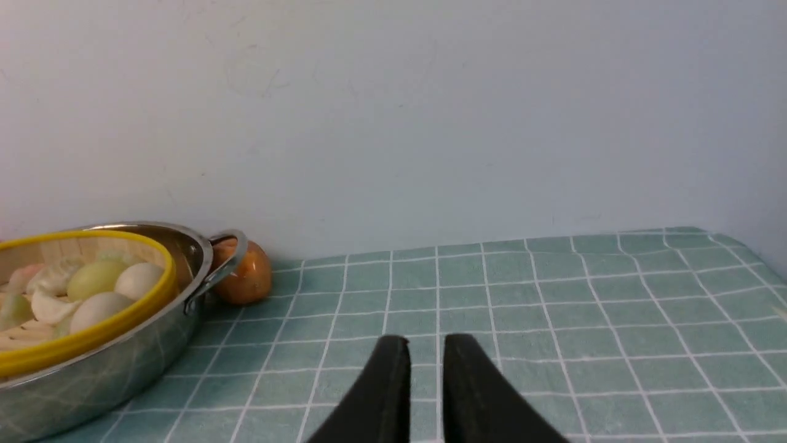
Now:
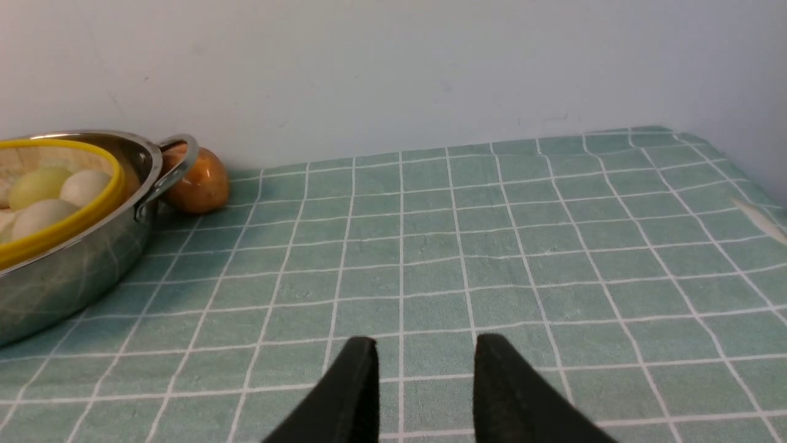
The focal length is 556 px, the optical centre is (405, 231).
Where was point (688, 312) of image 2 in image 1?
[733, 429]
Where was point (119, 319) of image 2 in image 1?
[162, 413]
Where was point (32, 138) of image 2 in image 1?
[92, 228]
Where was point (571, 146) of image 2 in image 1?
[606, 245]
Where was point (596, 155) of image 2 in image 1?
[631, 255]
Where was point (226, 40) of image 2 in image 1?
[277, 143]
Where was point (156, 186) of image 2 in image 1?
[206, 280]
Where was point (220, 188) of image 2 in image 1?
[264, 280]
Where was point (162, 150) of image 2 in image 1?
[213, 244]
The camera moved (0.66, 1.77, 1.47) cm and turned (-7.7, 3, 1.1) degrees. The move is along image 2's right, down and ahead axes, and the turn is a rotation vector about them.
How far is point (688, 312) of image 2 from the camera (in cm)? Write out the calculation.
Match in image 1: (733, 429)
Lens distortion: small
Without the rotation = (733, 429) rotated by (7.7, -3, -1.1) degrees = (687, 338)
Parallax in y = 338 - 312 = 26 px
Pixels from centre = 338 - 231 = 107 px
Depth = (focal length * move down - pixels from centre * move ahead) / parallax = (556 * 1.77 - 107 * 1.47) / 26 = (984.12 - 157.29) / 26 = 826.83 / 26 = 31.8 cm
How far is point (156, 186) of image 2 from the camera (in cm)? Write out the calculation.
Match in image 1: (206, 280)
Lens distortion: small
Without the rotation = (206, 280) rotated by (7.7, -3, -1.1) degrees = (173, 210)
Parallax in y = 210 - 186 = 24 px
Pixels from centre = 210 - 231 = -21 px
Depth = (focal length * move down - pixels from centre * move ahead) / parallax = (556 * 1.77 - (-21) * 1.47) / 24 = (984.12 - (-30.87)) / 24 = 1014.99 / 24 = 42.3 cm
